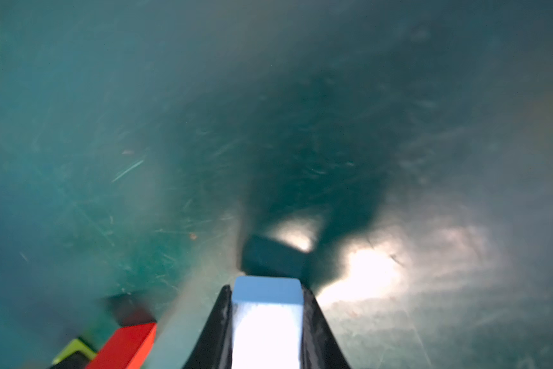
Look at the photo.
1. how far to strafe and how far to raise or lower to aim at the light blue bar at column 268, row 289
Approximately 0.0 inches right and 0.6 inches up.
